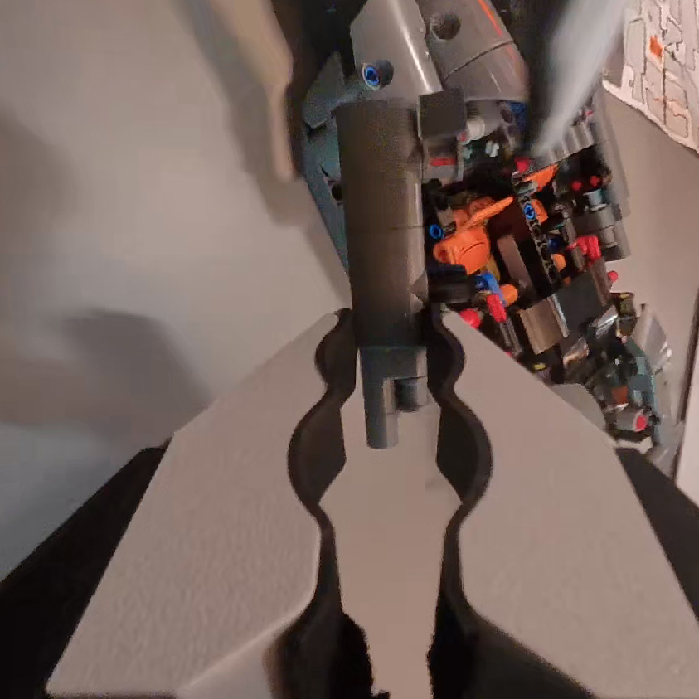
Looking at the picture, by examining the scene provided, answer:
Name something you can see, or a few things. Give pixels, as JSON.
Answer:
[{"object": "model", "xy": [467, 118]}]

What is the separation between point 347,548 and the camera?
0.700 ft

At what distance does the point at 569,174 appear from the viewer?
272 millimetres

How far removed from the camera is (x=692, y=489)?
34.7 cm

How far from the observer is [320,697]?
0.650 ft

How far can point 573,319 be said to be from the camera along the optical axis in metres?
0.235

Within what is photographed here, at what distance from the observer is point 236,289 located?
20.4 centimetres

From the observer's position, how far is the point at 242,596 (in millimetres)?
72

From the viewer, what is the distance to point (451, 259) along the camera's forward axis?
0.236 metres
